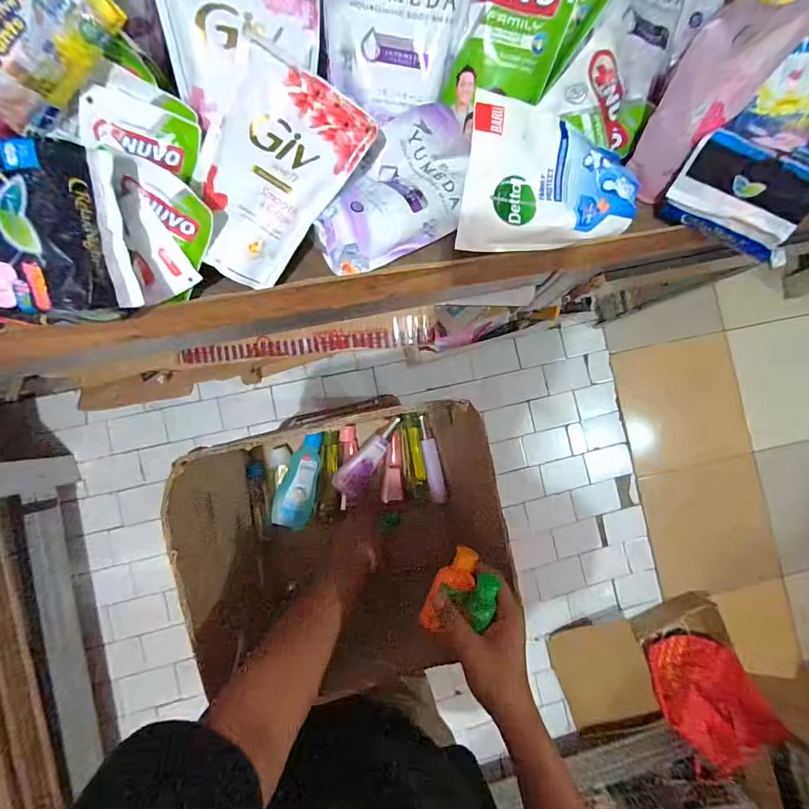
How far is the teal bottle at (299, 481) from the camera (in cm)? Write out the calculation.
Edge pixels: (310, 433), (288, 529)
Actual span: about 16.4 cm
Apparent span = sqrt((310 - 288)^2 + (529 - 433)^2) = 98 px
Focal length: about 430 px
Distance = focal length * actual span / apparent span = 430 * 16.4 / 98 = 72.0 cm
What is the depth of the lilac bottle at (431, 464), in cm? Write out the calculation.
Edge pixels: (424, 415), (439, 503)
Actual span: about 16.0 cm
Apparent span = sqrt((439 - 424)^2 + (503 - 415)^2) = 89 px
Distance = focal length * actual span / apparent span = 430 * 16.0 / 89 = 77.3 cm
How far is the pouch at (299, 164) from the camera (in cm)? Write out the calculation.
Edge pixels: (327, 83), (205, 264)
Actual span: about 20.9 cm
Apparent span = sqrt((327 - 205)^2 + (264 - 83)^2) = 218 px
Distance = focal length * actual span / apparent span = 430 * 20.9 / 218 = 41.2 cm
